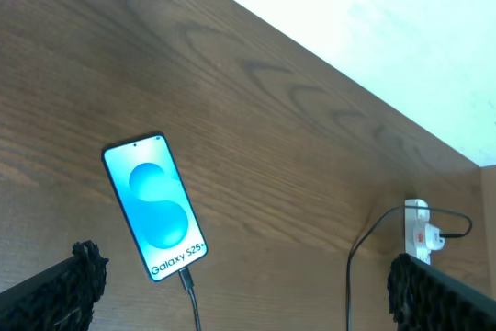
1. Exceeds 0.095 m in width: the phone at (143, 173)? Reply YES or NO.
NO
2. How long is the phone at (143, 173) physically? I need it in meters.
Approximately 0.158 m
